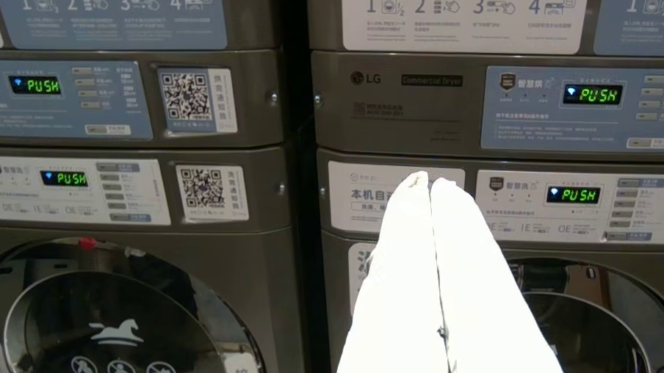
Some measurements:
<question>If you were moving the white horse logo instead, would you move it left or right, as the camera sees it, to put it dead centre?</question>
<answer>Right</answer>
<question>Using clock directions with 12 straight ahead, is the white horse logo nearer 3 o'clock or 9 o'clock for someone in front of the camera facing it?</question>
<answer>3 o'clock</answer>
